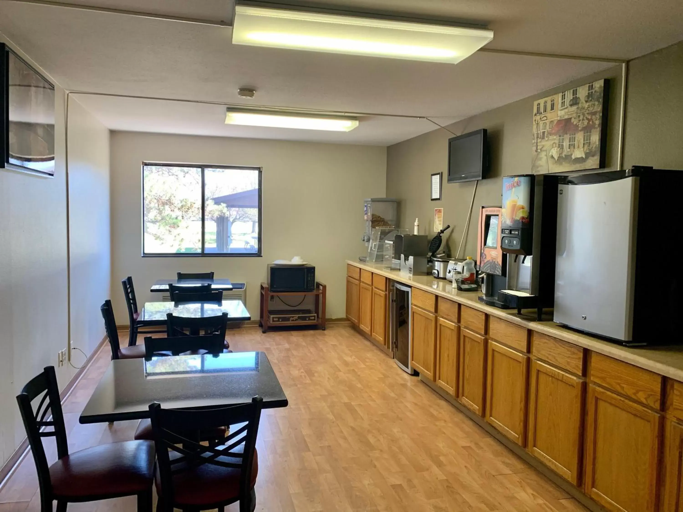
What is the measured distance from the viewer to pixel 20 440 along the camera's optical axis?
2.96 metres

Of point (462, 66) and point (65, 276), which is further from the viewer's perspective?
point (65, 276)

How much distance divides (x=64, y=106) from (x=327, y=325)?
411 centimetres

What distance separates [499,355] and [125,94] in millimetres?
3559

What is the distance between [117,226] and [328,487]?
4694 millimetres

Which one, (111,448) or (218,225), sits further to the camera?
(218,225)

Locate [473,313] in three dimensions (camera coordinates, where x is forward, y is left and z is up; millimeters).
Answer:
(3506, -942, -414)

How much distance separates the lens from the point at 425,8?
89.9 inches

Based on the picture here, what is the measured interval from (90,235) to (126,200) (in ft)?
4.60

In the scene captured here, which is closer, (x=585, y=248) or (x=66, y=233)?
(x=585, y=248)

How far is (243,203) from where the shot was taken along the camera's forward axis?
259 inches

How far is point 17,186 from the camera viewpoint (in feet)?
9.60

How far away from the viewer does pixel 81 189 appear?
447 centimetres

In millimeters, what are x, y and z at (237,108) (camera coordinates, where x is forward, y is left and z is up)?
(4445, 945, 1337)

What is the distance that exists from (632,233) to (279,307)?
4956 mm

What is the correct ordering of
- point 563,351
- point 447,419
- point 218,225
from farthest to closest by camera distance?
point 218,225
point 447,419
point 563,351

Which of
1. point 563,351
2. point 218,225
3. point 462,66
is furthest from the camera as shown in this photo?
point 218,225

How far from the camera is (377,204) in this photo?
643cm

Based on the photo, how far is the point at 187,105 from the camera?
14.5 ft

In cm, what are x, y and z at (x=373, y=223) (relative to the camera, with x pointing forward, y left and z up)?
(638, -41, 43)

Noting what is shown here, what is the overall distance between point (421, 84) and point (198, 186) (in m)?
3.76

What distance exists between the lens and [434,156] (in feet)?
17.9

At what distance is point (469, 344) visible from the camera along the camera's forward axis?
359 centimetres
